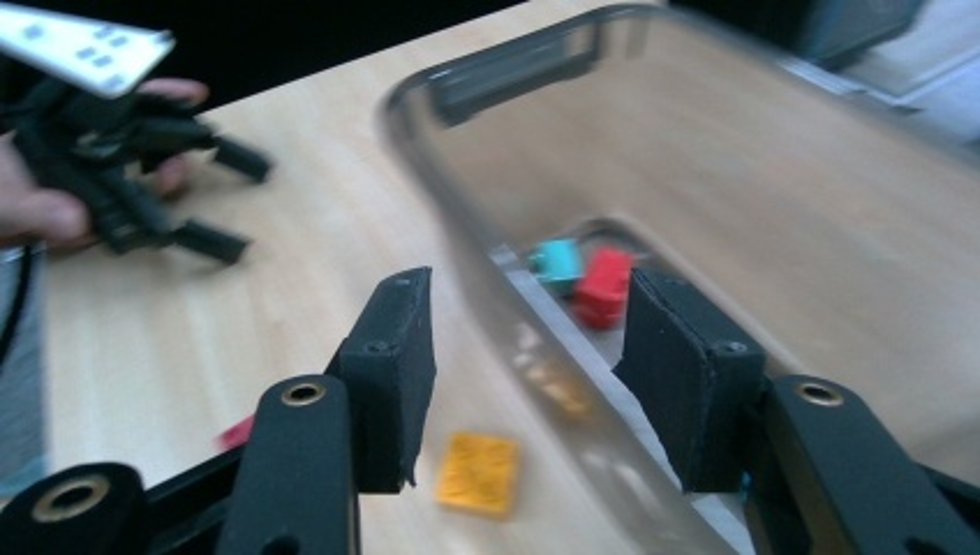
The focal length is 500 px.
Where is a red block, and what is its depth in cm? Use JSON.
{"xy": [604, 285], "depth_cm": 25.9}
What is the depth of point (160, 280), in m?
0.327
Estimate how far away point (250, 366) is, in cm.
28.2
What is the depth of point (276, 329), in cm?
29.8
